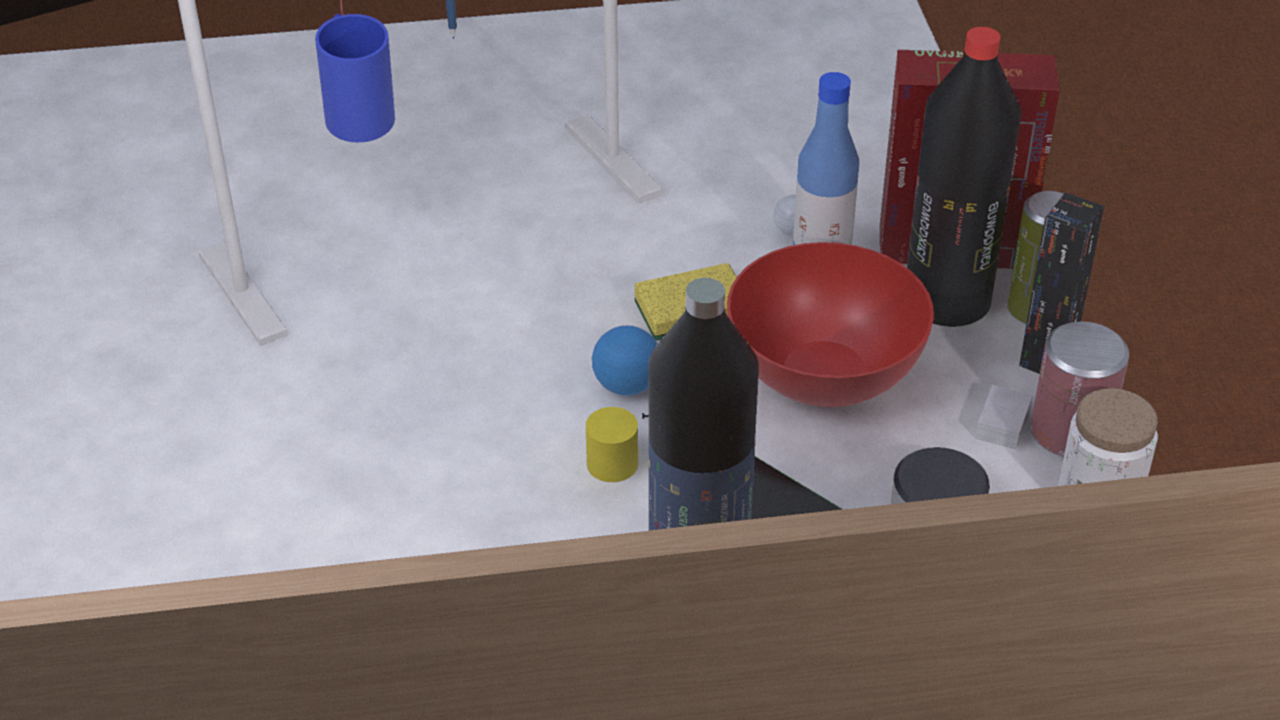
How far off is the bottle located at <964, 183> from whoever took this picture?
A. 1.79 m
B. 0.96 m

A

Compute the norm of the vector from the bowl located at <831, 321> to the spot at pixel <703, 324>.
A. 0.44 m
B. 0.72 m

A

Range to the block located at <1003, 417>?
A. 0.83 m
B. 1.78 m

B

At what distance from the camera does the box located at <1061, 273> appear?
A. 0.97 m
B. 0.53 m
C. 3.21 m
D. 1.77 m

D

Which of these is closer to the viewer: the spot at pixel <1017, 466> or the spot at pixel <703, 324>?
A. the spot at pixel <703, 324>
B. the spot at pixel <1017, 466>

A

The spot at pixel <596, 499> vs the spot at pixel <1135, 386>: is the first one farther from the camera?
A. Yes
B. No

B

